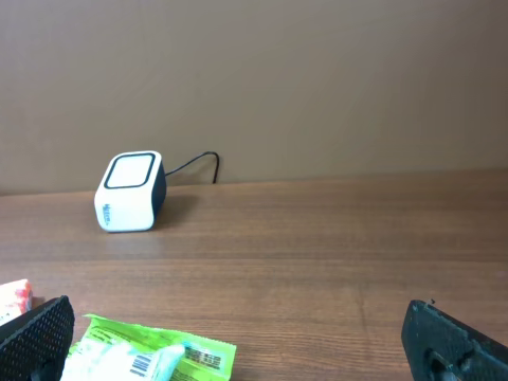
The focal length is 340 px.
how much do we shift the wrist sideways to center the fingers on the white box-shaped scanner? 158 mm left.
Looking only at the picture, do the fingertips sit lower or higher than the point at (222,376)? Higher.
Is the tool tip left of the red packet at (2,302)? No.
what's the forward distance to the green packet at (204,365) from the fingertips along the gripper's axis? 113 mm.
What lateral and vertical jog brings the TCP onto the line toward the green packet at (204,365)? 27 mm left, 163 mm down.
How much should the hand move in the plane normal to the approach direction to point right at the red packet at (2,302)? 246 mm left, 183 mm down.
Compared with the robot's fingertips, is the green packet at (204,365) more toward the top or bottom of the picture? Bottom.
